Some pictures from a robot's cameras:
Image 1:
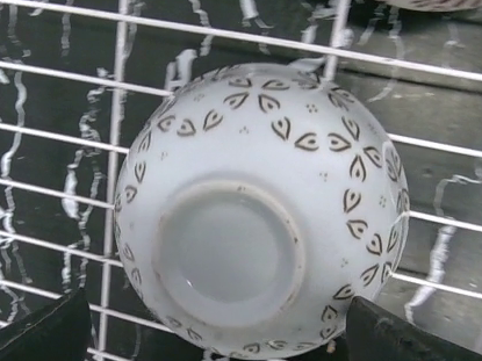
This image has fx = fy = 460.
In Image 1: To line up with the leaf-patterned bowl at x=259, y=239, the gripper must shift right.
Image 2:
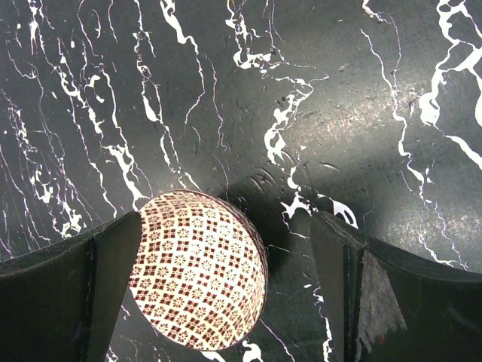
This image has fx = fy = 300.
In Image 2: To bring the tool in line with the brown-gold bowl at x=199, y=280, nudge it left.
